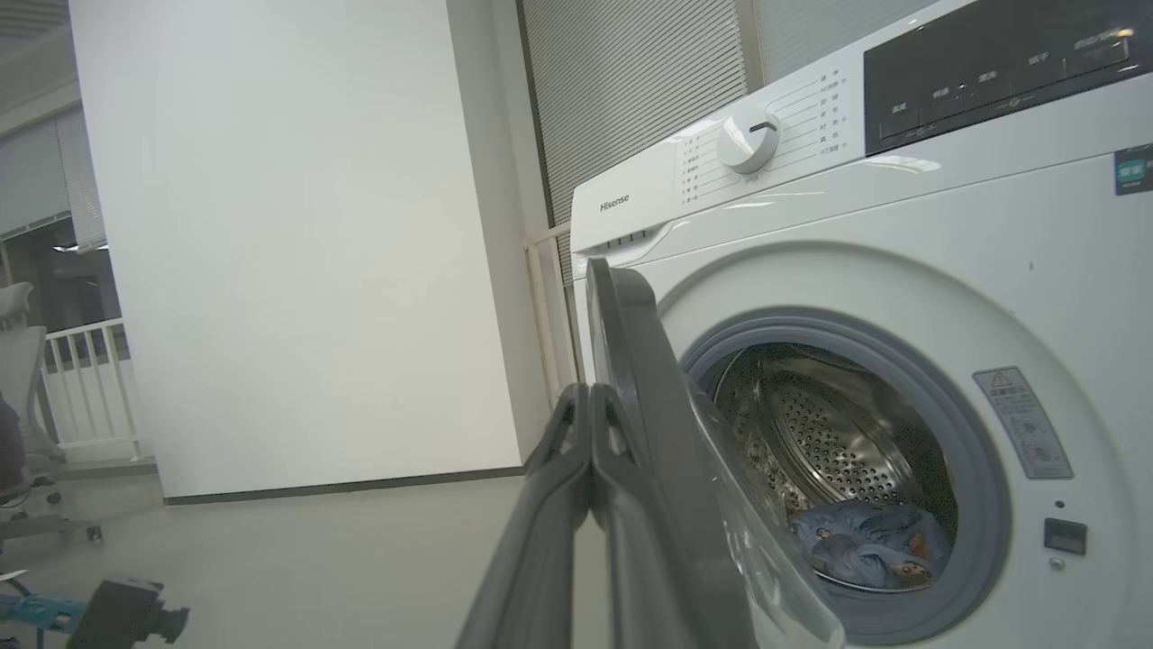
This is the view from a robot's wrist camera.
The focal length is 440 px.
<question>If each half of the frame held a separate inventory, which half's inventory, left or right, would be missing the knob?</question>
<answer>Left</answer>
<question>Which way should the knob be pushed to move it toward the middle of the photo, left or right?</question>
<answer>Left</answer>
